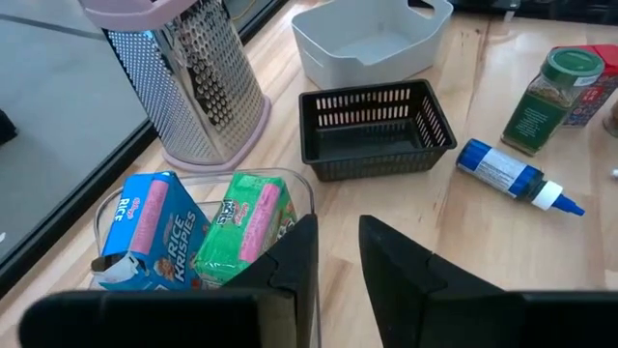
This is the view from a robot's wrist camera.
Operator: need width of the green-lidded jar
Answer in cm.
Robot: 4.4cm.
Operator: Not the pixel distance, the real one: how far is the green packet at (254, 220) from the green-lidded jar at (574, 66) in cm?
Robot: 31.6cm.
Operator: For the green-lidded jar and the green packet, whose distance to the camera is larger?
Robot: The green-lidded jar.
